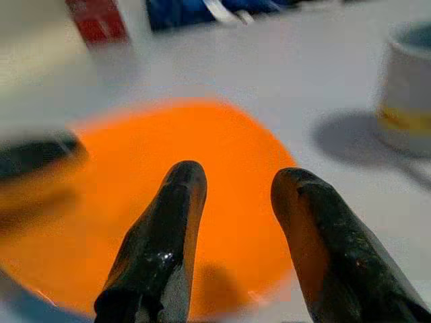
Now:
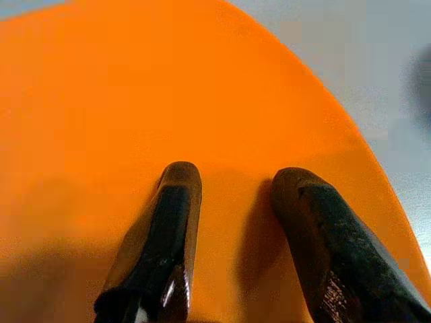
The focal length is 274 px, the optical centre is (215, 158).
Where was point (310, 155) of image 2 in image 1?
[263, 140]
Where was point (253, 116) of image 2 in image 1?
[240, 126]
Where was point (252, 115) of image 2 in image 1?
[240, 126]
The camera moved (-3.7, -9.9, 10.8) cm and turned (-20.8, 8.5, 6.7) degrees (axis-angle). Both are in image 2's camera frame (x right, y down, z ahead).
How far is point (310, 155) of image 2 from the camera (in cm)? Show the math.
Match in image 1: (263, 140)
Lens distortion: small
With the camera's turn undone = (263, 140) rotated by (20.8, -8.5, -6.7) degrees = (215, 30)
Shift in y = 30 - 155 = -125 px
Pixels from centre = 30 - 158 = -128 px
Depth = (focal length · move down - pixels from centre · move ahead) / shift = (274 · (-9.9) - (-128) · 10.8) / (-125) = (-2712.6 - (-1382.4)) / (-125) = -1330.2 / (-125) = 10.6 cm
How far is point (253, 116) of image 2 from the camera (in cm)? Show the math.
Match in image 1: (240, 126)
Lens distortion: small
With the camera's turn undone = (240, 126) rotated by (20.8, -8.5, -6.7) degrees = (189, 15)
Shift in y = 15 - 116 = -101 px
Pixels from centre = 15 - 158 = -143 px
Depth = (focal length · move down - pixels from centre · move ahead) / shift = (274 · (-9.9) - (-143) · 10.8) / (-101) = (-2712.6 - (-1544.4)) / (-101) = -1168.2 / (-101) = 11.6 cm
